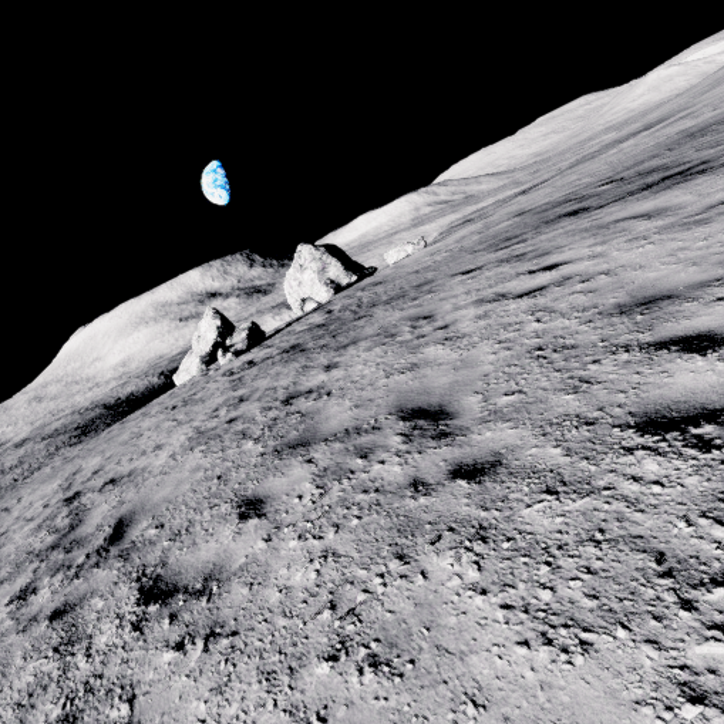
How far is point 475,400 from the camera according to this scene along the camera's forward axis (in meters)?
4.40

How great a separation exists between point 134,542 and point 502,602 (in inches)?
172

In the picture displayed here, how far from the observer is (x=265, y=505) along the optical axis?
4.43m

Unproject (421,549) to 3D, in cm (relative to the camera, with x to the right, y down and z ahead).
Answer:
(37, 117, 286)

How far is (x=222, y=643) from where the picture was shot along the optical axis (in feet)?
9.67

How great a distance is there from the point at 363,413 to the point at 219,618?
9.06ft

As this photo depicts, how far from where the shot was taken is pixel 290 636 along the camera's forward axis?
2731 millimetres

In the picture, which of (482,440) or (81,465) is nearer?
(482,440)

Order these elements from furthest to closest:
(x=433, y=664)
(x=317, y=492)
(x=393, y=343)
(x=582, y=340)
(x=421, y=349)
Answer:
(x=393, y=343), (x=421, y=349), (x=582, y=340), (x=317, y=492), (x=433, y=664)

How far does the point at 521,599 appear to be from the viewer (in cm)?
224

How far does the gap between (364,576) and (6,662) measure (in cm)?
351

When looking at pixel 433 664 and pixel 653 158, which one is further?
pixel 653 158

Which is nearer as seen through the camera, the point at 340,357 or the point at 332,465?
the point at 332,465

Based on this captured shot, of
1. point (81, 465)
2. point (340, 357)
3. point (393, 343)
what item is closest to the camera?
point (393, 343)

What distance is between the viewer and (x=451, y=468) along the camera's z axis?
3.51 meters

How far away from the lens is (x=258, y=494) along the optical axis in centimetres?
475

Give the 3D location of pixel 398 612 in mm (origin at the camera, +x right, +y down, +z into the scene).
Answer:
(202, 1368, 2518)

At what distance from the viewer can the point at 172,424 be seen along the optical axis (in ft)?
37.2

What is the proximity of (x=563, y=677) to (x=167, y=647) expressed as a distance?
2612 millimetres

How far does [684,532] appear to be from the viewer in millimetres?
2152

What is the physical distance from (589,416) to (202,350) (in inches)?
1612

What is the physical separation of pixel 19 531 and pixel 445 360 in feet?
28.5

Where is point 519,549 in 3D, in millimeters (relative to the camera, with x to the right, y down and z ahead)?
(865, 1028, 2512)
